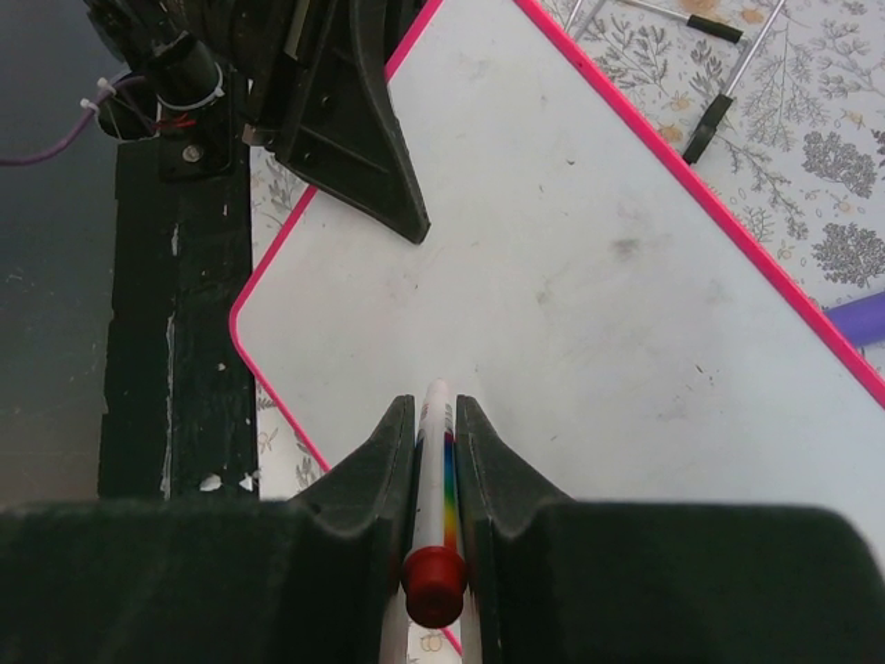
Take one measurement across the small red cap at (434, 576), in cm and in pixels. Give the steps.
Actual size ≈ 1.1 cm
Edges: (434, 547), (434, 627)
Size in the image = 627 − 547 = 80 px
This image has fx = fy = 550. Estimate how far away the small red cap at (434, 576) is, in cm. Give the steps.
Distance from the camera = focal length × actual size ÷ size in the image = 550 × 1.1 ÷ 80 = 7.6 cm
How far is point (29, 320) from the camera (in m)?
0.459
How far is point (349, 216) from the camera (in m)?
0.290
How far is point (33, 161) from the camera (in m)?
0.517
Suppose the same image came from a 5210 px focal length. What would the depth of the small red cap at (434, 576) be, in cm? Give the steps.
Distance from the camera = focal length × actual size ÷ size in the image = 5210 × 1.1 ÷ 80 = 71.6 cm
